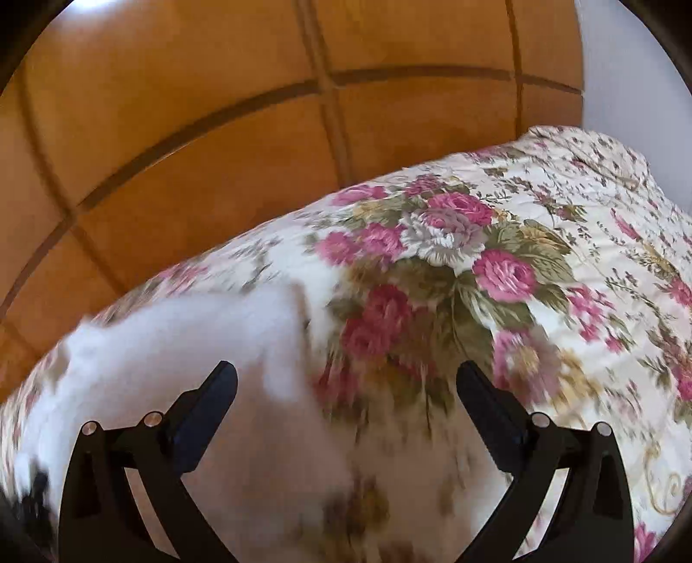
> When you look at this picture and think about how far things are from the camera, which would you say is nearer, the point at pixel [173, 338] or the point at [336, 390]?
The point at [336, 390].
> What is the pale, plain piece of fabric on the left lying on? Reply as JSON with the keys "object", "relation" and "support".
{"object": "pale plain fabric", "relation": "on", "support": "floral bedspread"}
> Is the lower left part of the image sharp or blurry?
Blurry
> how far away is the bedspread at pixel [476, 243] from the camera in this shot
0.204 m.
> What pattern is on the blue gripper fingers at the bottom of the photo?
The gripper fingers are black, not blue, and they have no pattern.
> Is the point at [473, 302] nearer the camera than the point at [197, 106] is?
Yes.
